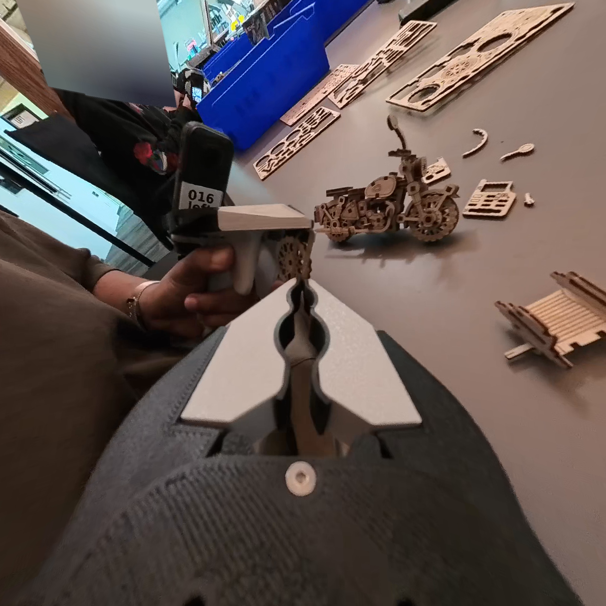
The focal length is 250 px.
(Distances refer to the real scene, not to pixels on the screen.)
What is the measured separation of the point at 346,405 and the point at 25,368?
19.6 centimetres

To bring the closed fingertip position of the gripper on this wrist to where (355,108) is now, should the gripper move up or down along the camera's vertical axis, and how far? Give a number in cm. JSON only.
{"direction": "up", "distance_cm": 29.3}

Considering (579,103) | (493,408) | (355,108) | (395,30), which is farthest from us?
(395,30)

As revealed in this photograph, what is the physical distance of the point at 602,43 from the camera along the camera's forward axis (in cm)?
21.7

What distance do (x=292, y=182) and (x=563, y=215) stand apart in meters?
0.314

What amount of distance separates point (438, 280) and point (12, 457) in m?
0.266

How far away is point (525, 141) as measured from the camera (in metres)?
0.207

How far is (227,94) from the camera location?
0.503 meters

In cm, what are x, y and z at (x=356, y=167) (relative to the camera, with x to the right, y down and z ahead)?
(6.6, -16.7, 31.4)

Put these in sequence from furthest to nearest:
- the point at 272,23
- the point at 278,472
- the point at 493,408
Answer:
the point at 272,23 → the point at 493,408 → the point at 278,472

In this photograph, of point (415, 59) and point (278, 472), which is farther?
point (415, 59)

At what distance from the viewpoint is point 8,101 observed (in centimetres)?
397.0

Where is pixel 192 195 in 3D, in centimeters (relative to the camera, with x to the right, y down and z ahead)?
(-10.5, -10.1, 24.1)

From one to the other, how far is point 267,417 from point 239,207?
13.7 cm

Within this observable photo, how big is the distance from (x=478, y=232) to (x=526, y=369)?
0.338 feet

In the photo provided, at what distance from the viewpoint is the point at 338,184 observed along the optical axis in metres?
0.317

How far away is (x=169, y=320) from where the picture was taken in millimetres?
240

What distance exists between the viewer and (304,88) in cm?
56.7

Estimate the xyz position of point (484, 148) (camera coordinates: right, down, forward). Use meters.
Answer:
(0.161, -0.137, 0.225)

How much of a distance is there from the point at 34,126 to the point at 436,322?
4.868 feet

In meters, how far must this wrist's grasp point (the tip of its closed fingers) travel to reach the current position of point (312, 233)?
0.027

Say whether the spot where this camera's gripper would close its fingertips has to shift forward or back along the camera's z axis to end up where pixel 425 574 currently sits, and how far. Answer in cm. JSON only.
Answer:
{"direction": "back", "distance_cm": 11.4}

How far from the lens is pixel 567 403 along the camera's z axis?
0.392ft

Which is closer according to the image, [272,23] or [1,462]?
[1,462]

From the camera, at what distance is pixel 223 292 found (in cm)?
20.9

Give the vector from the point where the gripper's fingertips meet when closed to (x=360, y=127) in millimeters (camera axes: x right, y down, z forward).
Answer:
(82, -236, 210)

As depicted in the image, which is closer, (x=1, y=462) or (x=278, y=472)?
(x=278, y=472)
